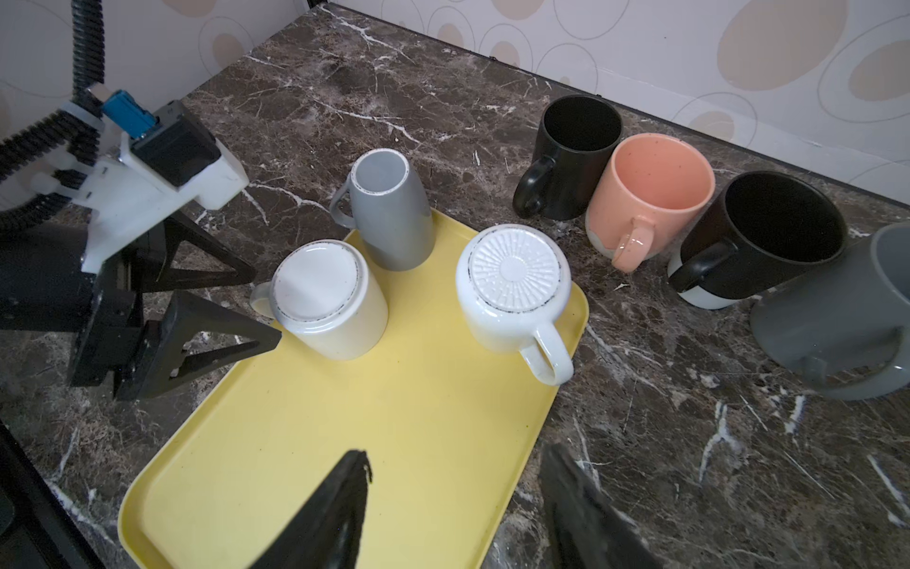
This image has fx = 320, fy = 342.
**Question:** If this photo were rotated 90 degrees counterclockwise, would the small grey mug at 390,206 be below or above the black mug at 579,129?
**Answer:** below

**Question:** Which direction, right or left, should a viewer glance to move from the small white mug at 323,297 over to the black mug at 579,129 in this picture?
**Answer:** right

